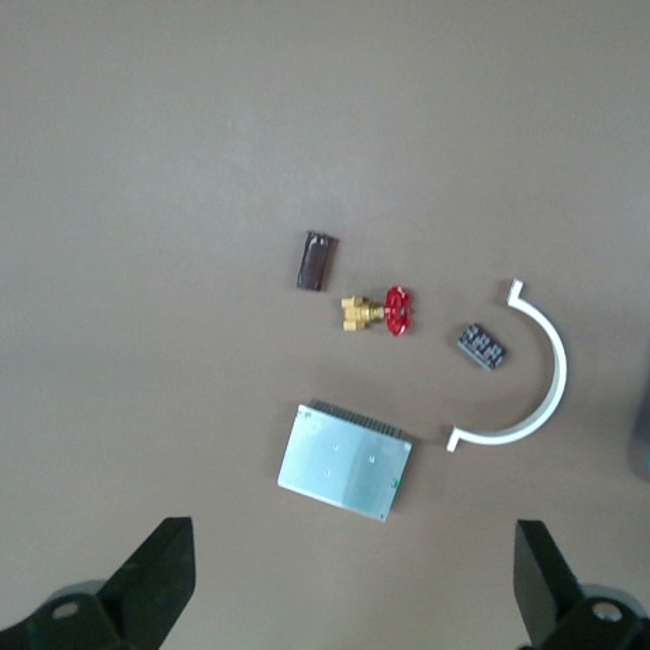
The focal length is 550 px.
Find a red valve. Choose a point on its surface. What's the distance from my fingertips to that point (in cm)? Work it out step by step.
Where the fingertips would meet: pixel (354, 549), depth ~ 16.4 cm
Red valve: pixel (398, 306), depth ~ 56.4 cm
Forward = object depth - fingertip depth = 56.4 - 16.4 = 40.0 cm
Right of the fingertips ~ 2.1 cm
Down from the fingertips ~ -10.1 cm
Total distance = sqrt(forward**2 + right**2 + down**2) = sqrt(40.0**2 + 2.1**2 + (-10.1)**2) = 41.3 cm
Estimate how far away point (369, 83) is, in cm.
56.5
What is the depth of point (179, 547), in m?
0.141
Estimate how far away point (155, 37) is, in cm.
57.9
